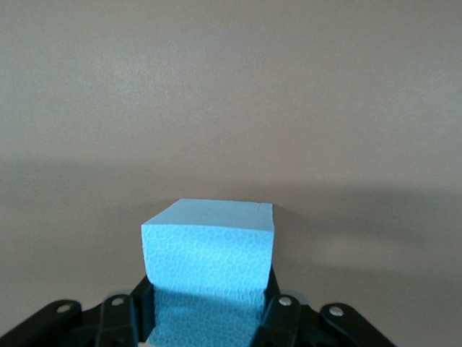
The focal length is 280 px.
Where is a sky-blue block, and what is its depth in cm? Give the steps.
Position in the image: (207, 249)
Opposite edges: (146, 272), (268, 272)
Apparent size = 268 − 146 = 122 px
True size ≈ 5.3 cm
Depth = focal length × true size ÷ apparent size = 280 × 5.3 ÷ 122 = 12.2 cm
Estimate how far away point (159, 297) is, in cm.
12.4
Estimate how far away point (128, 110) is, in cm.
18.5
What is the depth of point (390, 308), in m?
0.183
